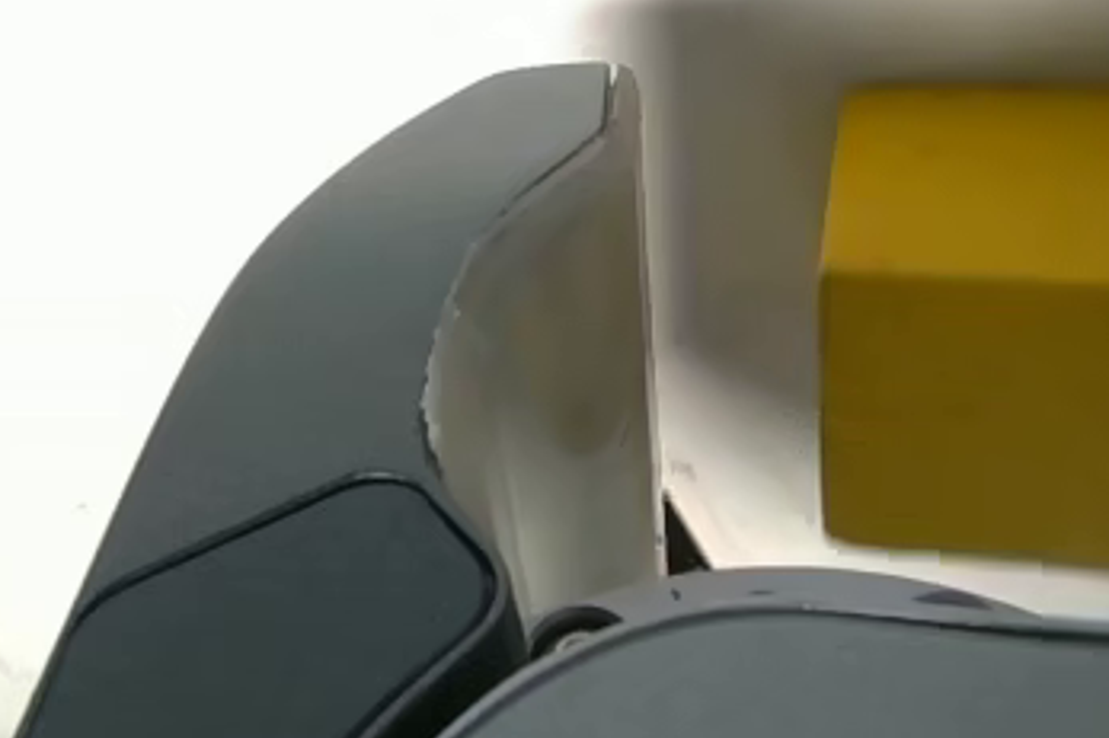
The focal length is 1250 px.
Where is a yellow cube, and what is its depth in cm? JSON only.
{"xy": [1027, 279], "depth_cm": 11.7}
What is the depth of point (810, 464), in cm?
19.3
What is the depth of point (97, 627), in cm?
6.9
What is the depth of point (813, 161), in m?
0.163
